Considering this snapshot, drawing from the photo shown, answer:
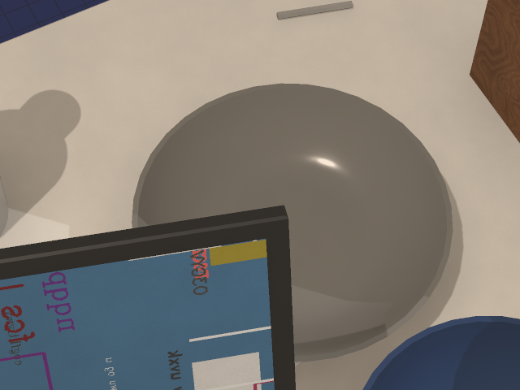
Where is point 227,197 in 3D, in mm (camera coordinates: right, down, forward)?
(-18, 1, 778)

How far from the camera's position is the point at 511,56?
769 mm

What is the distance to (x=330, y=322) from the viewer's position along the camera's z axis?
0.735m

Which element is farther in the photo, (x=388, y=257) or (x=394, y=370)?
(x=388, y=257)

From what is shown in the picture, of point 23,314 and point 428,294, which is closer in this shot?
point 23,314

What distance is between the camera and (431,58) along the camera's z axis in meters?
0.833

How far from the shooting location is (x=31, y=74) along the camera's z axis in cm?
82.2

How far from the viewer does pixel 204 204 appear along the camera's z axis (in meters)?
0.772

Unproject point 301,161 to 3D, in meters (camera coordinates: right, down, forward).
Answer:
(0.023, -0.019, 0.788)

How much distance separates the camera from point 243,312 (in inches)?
21.77

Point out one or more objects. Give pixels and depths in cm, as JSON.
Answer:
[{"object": "bowl", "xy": [331, 198], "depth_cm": 77.8}]

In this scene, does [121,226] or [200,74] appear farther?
[200,74]

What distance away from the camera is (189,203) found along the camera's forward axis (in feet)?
2.518

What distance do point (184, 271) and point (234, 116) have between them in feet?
0.845

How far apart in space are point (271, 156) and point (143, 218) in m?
0.089

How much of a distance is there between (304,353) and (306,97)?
0.154 metres

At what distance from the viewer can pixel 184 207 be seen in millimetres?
765
